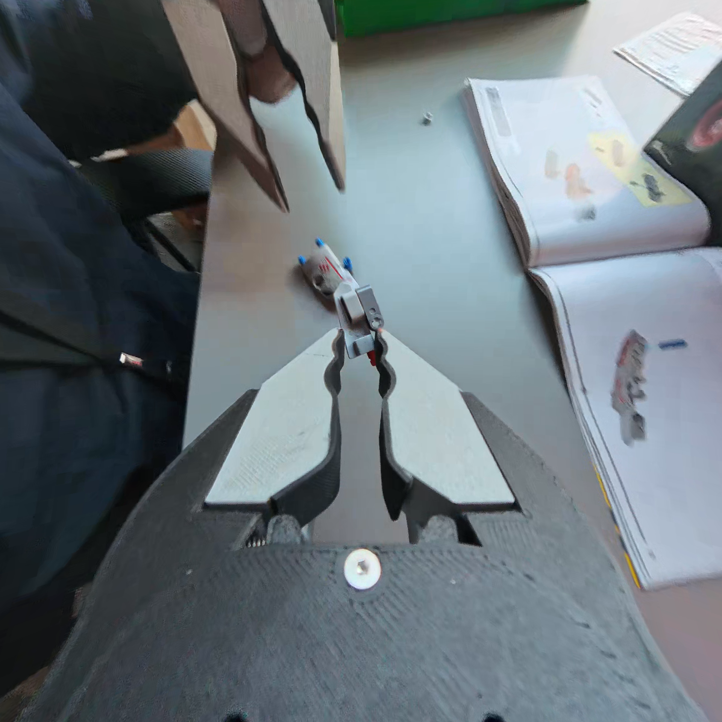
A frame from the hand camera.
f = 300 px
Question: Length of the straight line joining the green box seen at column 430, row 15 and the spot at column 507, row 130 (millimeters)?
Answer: Approximately 166mm.

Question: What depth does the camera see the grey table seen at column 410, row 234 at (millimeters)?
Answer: Approximately 231mm.

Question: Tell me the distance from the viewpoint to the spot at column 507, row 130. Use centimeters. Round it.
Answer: Approximately 25cm.

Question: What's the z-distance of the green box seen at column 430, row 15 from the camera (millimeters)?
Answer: Approximately 301mm.

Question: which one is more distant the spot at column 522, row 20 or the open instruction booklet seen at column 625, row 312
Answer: The spot at column 522, row 20.

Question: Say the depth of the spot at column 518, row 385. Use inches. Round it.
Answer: Approximately 8in.

